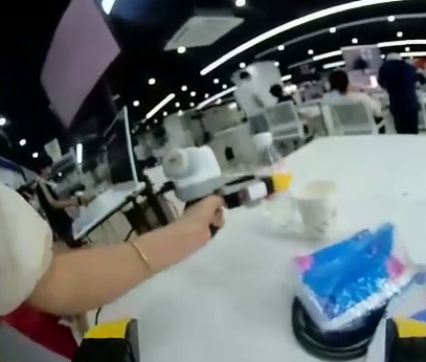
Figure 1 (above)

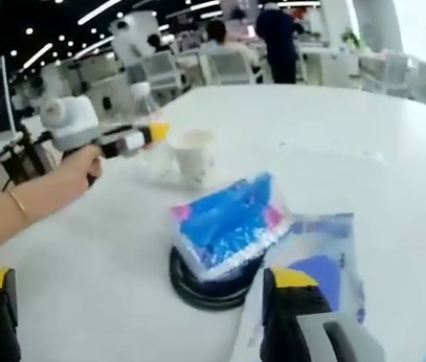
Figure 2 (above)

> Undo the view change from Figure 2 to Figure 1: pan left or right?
Right.
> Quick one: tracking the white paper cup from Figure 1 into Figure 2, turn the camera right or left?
Left.
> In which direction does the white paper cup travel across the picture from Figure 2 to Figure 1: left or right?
Right.
